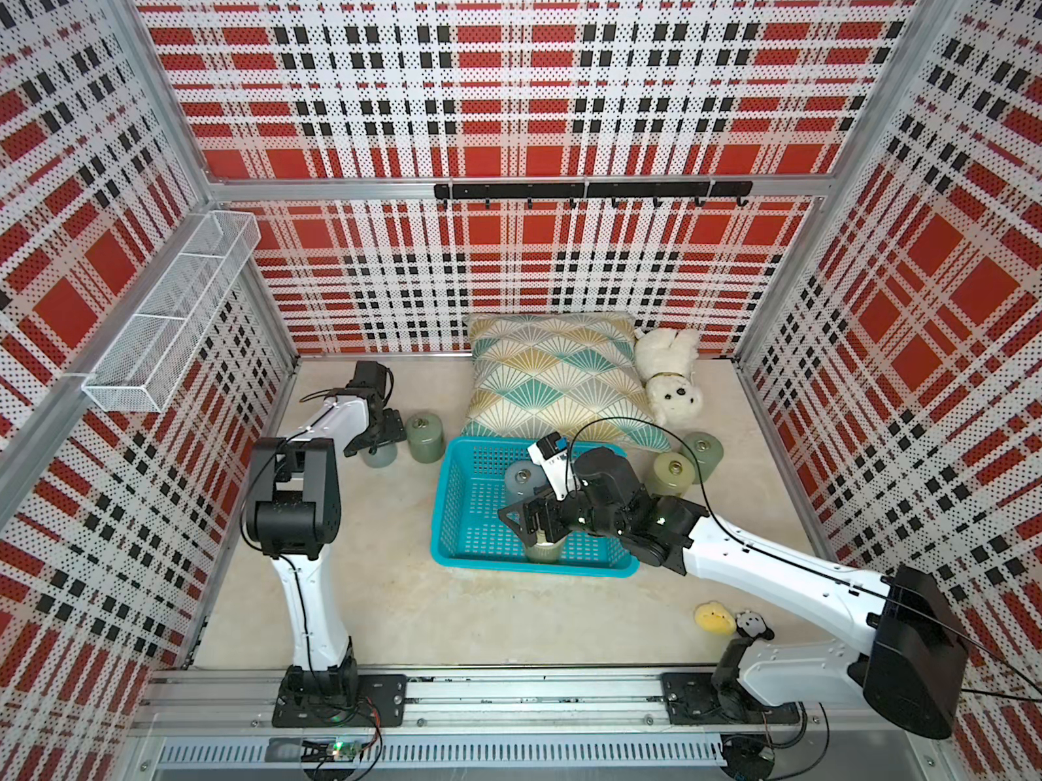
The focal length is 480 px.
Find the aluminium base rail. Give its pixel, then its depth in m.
(435, 697), 0.768 m
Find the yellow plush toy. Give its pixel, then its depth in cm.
(712, 615), 81.1 cm
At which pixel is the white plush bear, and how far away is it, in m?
(666, 361), 1.103 m
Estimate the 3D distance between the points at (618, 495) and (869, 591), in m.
0.251
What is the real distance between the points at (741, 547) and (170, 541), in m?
0.888
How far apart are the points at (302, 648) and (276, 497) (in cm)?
21.4
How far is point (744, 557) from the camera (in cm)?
50.8
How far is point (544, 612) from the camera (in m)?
0.839
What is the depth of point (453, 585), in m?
0.872
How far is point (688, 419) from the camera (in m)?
1.067
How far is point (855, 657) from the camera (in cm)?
49.1
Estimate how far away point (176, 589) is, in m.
0.838
